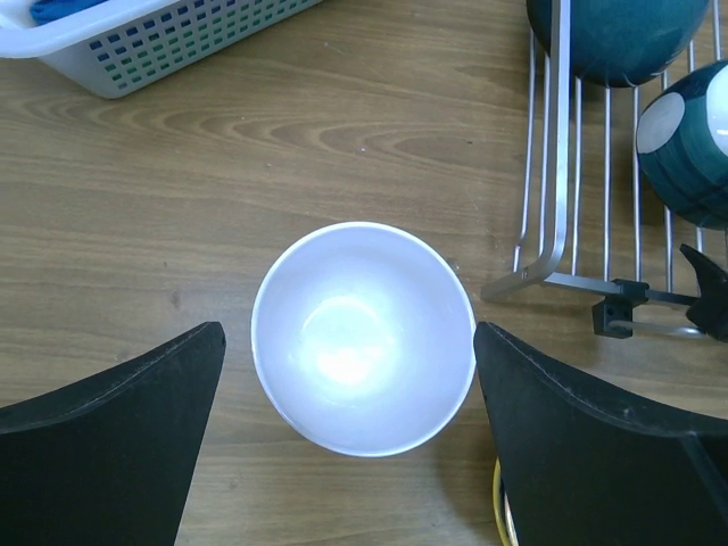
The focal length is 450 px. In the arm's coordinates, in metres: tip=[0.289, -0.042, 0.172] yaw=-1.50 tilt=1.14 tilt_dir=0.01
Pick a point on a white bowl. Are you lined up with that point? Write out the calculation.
White bowl: pixel (362, 375)
Going straight down, the gripper lands at: (327, 363)
Error right in the image ≈ 0.023 m
Error up in the image ≈ -0.008 m
Image right, in the arm's axes = (cos(yaw), sin(yaw)) = (cos(-1.50), sin(-1.50)) = (0.071, -0.997)
Image up, in the arm's axes = (-sin(yaw), cos(yaw)) = (0.997, 0.071)
Move = error right * image right + error up * image up = 0.023 * (0.071, -0.997) + (-0.008) * (0.997, 0.071) = (-0.006, -0.023) m
Target = tip + move = (0.289, -0.042) + (-0.006, -0.023) = (0.283, -0.065) m
Length of the move = sqrt((-0.006)^2 + (-0.023)^2) = 0.024 m
Lined up (within 0.02 m)? 0.024 >= 0.02, so no
